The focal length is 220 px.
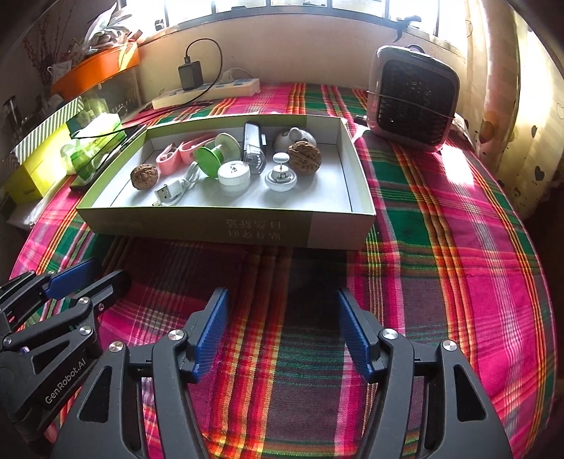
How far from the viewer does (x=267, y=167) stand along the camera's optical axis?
199 millimetres

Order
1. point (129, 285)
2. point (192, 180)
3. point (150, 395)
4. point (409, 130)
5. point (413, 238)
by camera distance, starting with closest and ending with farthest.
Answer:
point (150, 395) → point (129, 285) → point (413, 238) → point (192, 180) → point (409, 130)

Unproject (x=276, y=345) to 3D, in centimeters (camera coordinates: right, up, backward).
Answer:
(-0.2, -5.9, -10.8)

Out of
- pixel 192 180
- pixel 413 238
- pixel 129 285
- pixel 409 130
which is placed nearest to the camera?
pixel 129 285

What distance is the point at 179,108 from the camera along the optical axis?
360 millimetres

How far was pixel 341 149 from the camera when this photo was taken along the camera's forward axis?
0.658 feet

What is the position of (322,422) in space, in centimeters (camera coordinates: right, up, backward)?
(2.2, -9.6, -8.0)

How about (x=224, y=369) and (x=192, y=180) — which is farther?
(x=192, y=180)

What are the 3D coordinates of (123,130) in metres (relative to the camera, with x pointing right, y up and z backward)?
(-0.278, 0.189, -0.276)

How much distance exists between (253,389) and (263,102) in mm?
401

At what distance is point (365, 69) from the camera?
37.5cm

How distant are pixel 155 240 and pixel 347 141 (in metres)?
0.186

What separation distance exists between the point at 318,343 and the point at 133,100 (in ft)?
2.280

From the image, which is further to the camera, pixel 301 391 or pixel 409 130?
pixel 409 130

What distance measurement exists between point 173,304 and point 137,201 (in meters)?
0.121

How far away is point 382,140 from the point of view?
0.243 metres

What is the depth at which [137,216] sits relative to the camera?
129mm

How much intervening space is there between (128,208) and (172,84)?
55.0 centimetres

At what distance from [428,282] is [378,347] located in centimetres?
8.9

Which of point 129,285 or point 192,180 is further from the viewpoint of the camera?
point 192,180

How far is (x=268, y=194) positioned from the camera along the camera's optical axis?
17.7 centimetres

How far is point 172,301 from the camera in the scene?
0.123 m

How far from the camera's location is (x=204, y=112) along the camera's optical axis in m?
0.316
